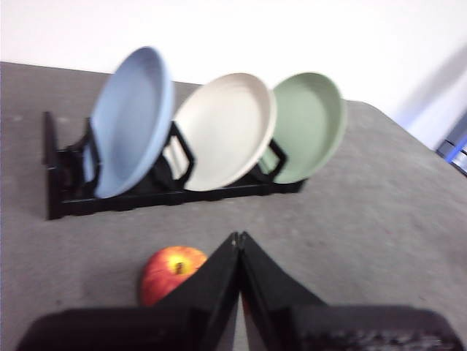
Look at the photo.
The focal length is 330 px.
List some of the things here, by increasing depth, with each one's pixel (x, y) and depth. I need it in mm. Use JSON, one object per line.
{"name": "red apple", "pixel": [169, 267], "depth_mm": 328}
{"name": "black dish rack", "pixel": [68, 192], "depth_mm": 420}
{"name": "white plate", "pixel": [130, 118], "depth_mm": 466}
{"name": "white plate", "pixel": [228, 122], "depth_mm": 521}
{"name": "green plate", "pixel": [311, 123], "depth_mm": 578}

